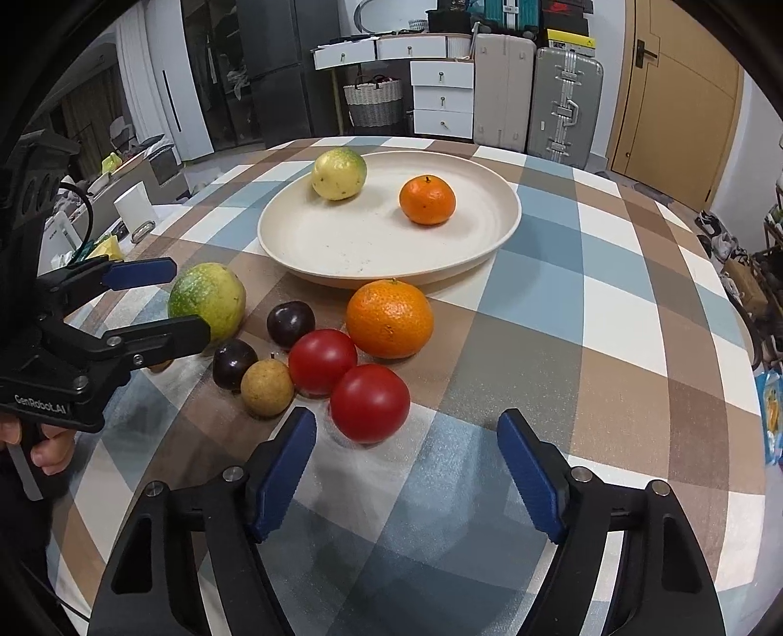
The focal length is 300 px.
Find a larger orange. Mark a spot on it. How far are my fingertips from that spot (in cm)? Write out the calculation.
Where the fingertips would meet: pixel (407, 421), depth ~ 12.9 cm
Larger orange: pixel (389, 318), depth ~ 12.4 cm
Forward = object depth - fingertip depth = 12.4 - 12.9 = -0.5 cm
Right of the fingertips ~ -0.8 cm
Down from the fingertips ~ -4.5 cm
Distance = sqrt(forward**2 + right**2 + down**2) = sqrt((-0.5)**2 + (-0.8)**2 + (-4.5)**2) = 4.6 cm
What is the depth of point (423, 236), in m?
0.21
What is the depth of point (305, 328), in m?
0.14
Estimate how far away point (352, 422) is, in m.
0.11
